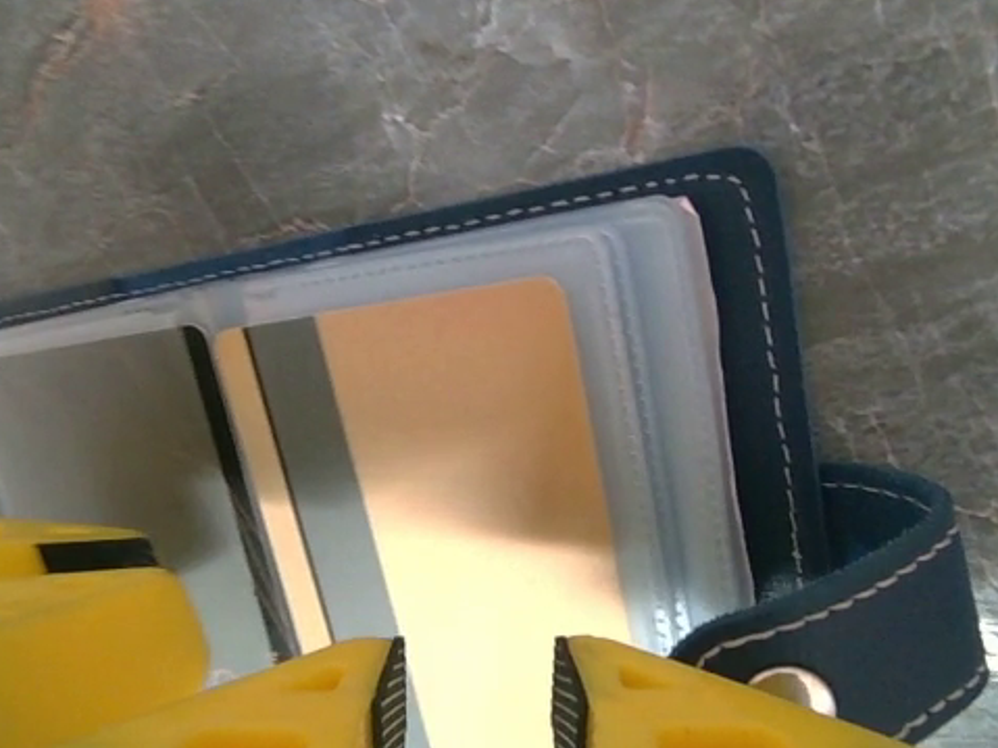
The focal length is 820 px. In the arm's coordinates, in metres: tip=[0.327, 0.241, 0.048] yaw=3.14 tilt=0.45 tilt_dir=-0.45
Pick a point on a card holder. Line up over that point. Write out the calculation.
Card holder: pixel (73, 403)
Where the gripper would land: (538, 589)
Offset right in the picture ≈ -0.085 m
Offset up in the picture ≈ 0.016 m
Picture right, in the arm's axes = (cos(yaw), sin(yaw)) = (cos(3.14), sin(3.14)) = (-1.000, 0.002)
Picture up, in the arm's axes = (-sin(yaw), cos(yaw)) = (-0.002, -1.000)
Move = offset right × picture right + offset up × picture up = -0.085 × (-1.000, 0.002) + 0.016 × (-0.002, -1.000) = (0.085, -0.016) m
Goal = tip + move = (0.327, 0.241) + (0.085, -0.016) = (0.412, 0.225) m
Distance to move = √(0.085² + (-0.016)²) = 0.086 m
Lined up before the move (within 0.02 m)? 0.086 ≥ 0.02, so no
